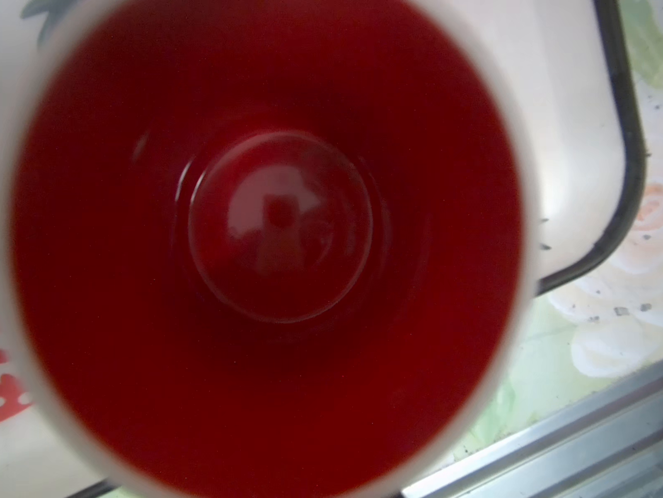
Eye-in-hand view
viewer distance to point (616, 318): 16.4 cm.
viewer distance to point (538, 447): 16.8 cm.
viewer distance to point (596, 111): 13.5 cm.
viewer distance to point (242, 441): 5.8 cm.
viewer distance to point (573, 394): 16.6 cm.
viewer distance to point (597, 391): 16.9 cm.
